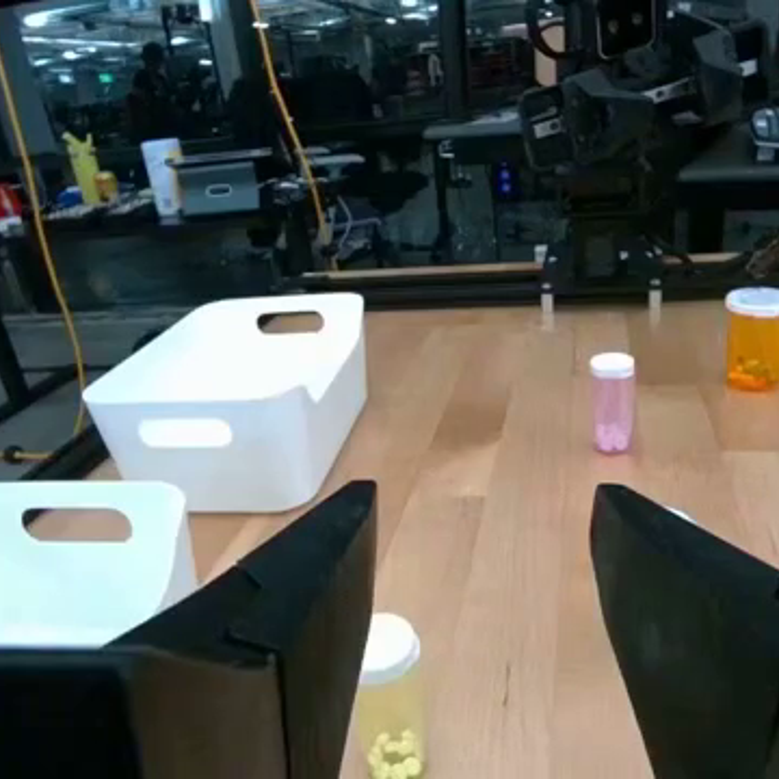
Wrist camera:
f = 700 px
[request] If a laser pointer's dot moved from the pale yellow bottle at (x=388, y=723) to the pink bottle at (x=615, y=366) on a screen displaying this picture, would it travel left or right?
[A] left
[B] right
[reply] B
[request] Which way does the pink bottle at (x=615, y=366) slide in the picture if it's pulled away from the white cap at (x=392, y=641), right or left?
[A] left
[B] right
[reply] B
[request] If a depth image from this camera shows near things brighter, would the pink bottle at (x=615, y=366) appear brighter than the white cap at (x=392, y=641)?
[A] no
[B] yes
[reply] A
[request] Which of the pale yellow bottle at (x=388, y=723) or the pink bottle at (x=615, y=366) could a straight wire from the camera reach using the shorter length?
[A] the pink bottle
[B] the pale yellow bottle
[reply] B
